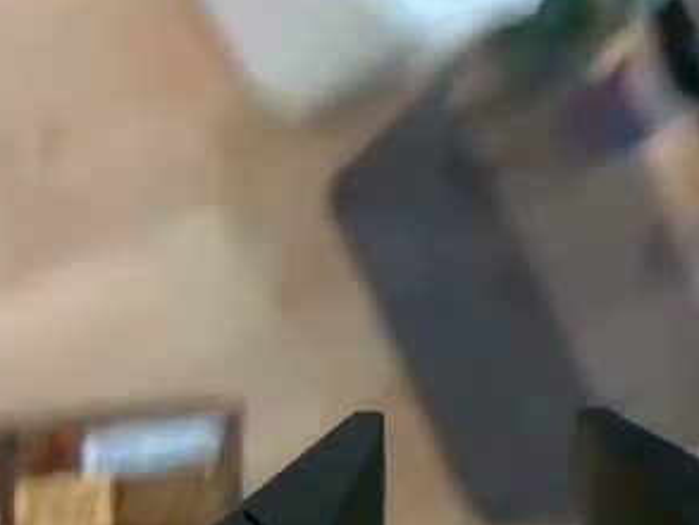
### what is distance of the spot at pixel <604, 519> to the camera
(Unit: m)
Depth: 0.089 m.

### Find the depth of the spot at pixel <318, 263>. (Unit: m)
About 0.310 m.

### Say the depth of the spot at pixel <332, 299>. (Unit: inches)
12.2 in.

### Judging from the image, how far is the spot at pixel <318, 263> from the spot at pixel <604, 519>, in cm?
About 22.7 cm apart.

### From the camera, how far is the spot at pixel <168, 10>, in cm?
I'd estimate 31.0 cm.

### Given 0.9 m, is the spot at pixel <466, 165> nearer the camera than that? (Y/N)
Y

